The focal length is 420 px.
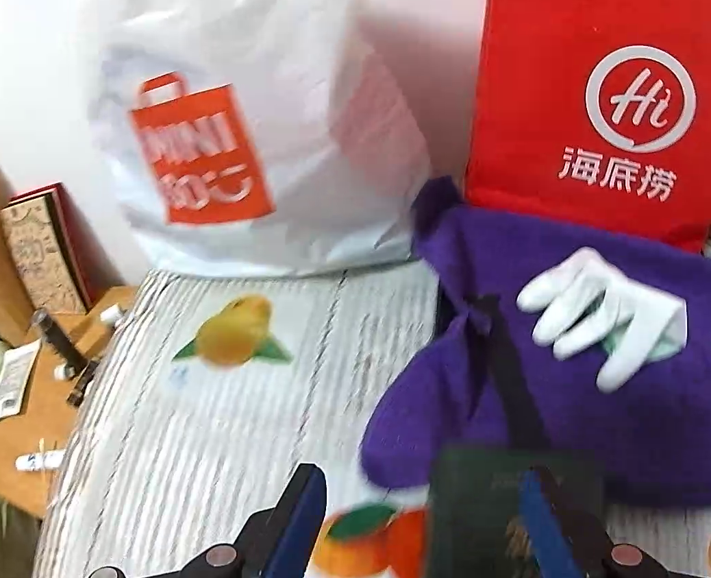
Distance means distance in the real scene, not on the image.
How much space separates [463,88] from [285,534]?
0.384m

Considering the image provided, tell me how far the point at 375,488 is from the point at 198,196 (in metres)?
0.202

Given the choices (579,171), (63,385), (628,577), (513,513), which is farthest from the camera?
(63,385)

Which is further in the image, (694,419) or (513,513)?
(694,419)

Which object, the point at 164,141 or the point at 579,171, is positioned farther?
the point at 579,171

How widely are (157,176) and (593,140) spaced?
0.968 feet

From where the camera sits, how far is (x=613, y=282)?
0.234 metres

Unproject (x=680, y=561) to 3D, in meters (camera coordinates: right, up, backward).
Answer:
(0.187, -0.153, -0.151)

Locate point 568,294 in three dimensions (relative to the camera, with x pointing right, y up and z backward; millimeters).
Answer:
(138, 0, -251)

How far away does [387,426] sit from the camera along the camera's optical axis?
200 mm

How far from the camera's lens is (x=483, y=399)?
236mm

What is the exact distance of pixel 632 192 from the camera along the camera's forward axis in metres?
0.272

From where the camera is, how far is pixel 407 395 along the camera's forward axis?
207 mm

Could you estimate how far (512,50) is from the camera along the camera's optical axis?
23.0 centimetres

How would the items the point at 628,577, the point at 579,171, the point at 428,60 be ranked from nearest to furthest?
the point at 628,577
the point at 579,171
the point at 428,60

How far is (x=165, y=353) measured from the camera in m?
0.289

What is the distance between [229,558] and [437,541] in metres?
0.100

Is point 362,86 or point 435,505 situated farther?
point 362,86

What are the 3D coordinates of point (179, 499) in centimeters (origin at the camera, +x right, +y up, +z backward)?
(-11.0, -11.8, -21.4)

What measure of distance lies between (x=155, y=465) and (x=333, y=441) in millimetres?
118

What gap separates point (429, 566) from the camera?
0.133m

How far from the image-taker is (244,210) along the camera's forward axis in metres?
0.251

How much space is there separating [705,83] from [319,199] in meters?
0.278
